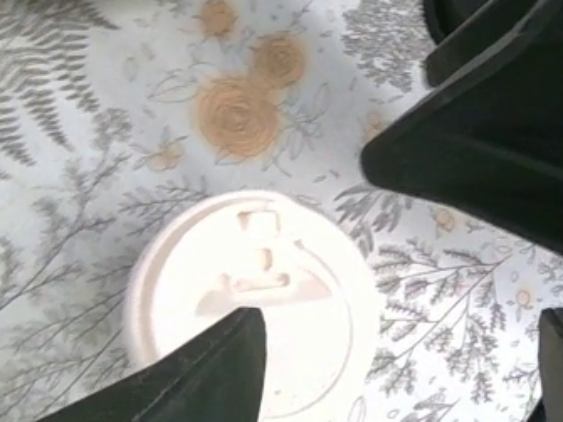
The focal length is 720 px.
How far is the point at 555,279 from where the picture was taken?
0.425 m

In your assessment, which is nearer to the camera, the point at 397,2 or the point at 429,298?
the point at 429,298

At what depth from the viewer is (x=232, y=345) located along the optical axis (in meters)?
0.125

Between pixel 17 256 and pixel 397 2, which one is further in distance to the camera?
pixel 397 2

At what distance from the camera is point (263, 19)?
0.409 meters

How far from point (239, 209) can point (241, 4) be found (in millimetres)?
189

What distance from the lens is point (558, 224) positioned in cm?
18.9

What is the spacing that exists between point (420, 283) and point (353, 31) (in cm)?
15.2

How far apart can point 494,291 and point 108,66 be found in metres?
0.242

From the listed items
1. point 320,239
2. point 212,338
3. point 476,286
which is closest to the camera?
point 212,338

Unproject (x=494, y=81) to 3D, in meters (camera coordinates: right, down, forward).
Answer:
(0.055, -0.033, 0.179)

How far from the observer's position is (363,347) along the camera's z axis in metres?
0.258

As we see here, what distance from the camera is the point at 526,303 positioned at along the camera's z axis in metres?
0.416

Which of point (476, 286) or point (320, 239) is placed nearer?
point (320, 239)

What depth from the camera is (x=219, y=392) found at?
11.6cm

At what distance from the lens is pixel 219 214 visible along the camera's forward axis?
25.4 centimetres

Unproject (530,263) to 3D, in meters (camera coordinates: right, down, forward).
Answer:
(0.152, 0.032, 0.422)

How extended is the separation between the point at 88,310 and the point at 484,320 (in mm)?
212

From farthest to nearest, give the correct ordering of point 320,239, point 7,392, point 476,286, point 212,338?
1. point 476,286
2. point 7,392
3. point 320,239
4. point 212,338

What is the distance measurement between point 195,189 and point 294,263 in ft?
0.431

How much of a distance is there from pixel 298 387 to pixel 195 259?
5.5cm

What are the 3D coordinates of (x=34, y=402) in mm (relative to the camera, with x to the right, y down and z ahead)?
(-106, 84, 339)

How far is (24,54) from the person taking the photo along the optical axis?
371 mm
